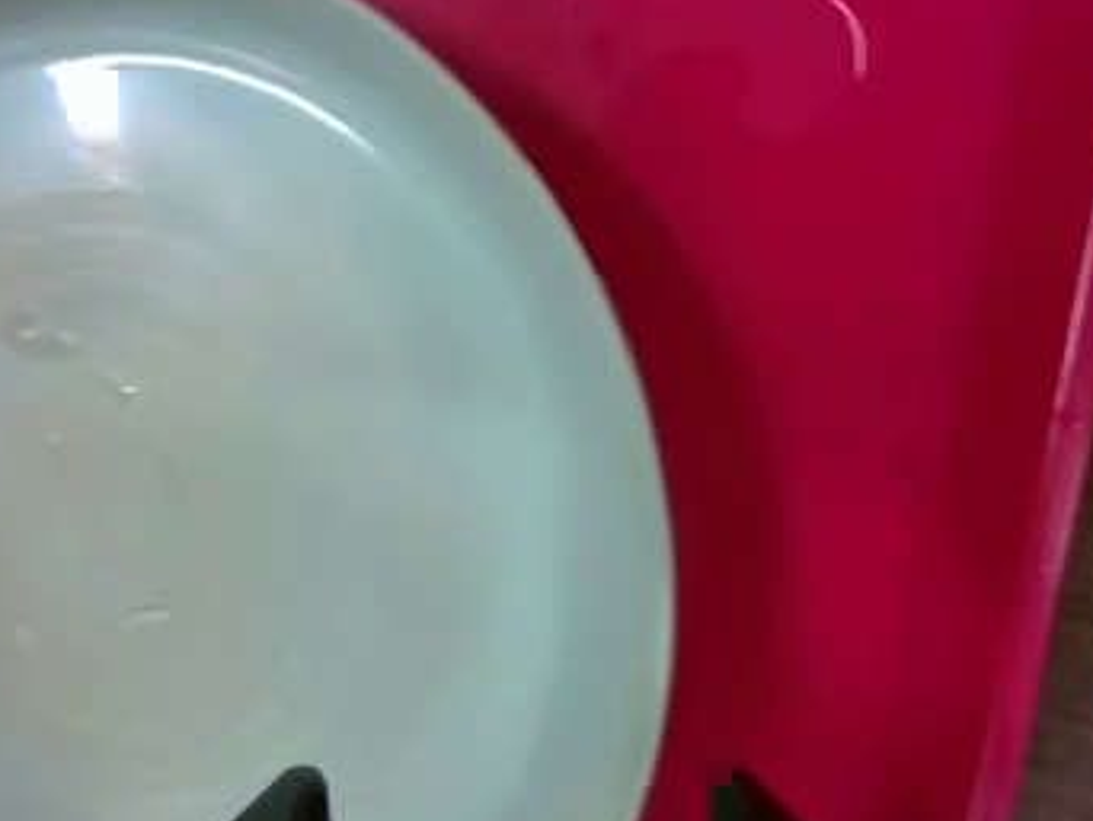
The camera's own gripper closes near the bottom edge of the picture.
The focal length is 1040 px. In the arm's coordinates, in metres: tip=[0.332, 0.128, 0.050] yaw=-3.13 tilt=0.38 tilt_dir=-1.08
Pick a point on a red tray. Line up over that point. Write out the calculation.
Red tray: pixel (816, 71)
Where the gripper would land: (588, 645)
Gap right in the picture ≈ 0.030 m
Gap up in the picture ≈ 0.080 m
Picture right, in the arm's axes = (cos(yaw), sin(yaw)) = (cos(-3.13), sin(-3.13)) = (-1.000, -0.012)
Picture up, in the arm's axes = (-sin(yaw), cos(yaw)) = (0.012, -1.000)
Move = gap right × picture right + gap up × picture up = 0.030 × (-1.000, -0.012) + 0.080 × (0.012, -1.000) = (-0.029, -0.080) m
Target = tip + move = (0.332, 0.128) + (-0.029, -0.080) = (0.303, 0.048) m
Distance to move = √((-0.029)² + (-0.080)²) = 0.085 m
Lined up already (within 0.02 m)? 0.085 ≥ 0.02, so no
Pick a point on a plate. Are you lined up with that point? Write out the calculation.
Plate: pixel (97, 483)
Where the gripper would land: (588, 645)
Gap right in the picture ≈ -0.081 m
Gap up in the picture ≈ 0.021 m
Picture right, in the arm's axes = (cos(yaw), sin(yaw)) = (cos(-3.13), sin(-3.13)) = (-1.000, -0.012)
Picture up, in the arm's axes = (-sin(yaw), cos(yaw)) = (0.012, -1.000)
Move = gap right × picture right + gap up × picture up = -0.081 × (-1.000, -0.012) + 0.021 × (0.012, -1.000) = (0.081, -0.020) m
Target = tip + move = (0.332, 0.128) + (0.081, -0.020) = (0.413, 0.108) m
Distance to move = √(0.081² + (-0.020)²) = 0.083 m
Lined up (within 0.02 m)? 0.083 ≥ 0.02, so no
